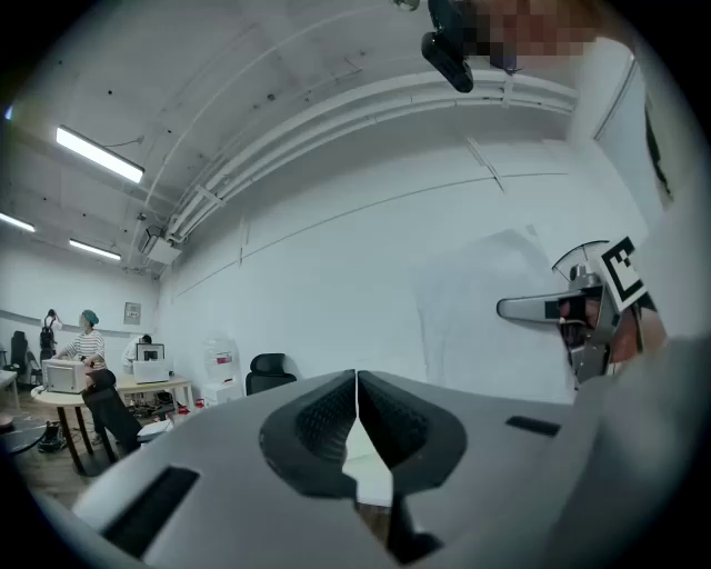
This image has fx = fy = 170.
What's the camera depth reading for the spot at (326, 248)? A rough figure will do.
Roughly 1.3 m
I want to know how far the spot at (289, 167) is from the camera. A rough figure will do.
Roughly 1.7 m
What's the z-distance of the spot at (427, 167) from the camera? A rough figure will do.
Roughly 1.1 m
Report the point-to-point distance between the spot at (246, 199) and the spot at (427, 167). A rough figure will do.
Roughly 2.2 m
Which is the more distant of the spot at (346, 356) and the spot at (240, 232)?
The spot at (240, 232)
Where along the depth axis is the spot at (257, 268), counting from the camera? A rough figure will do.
Roughly 1.5 m
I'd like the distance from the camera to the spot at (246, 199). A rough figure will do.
Roughly 1.9 m
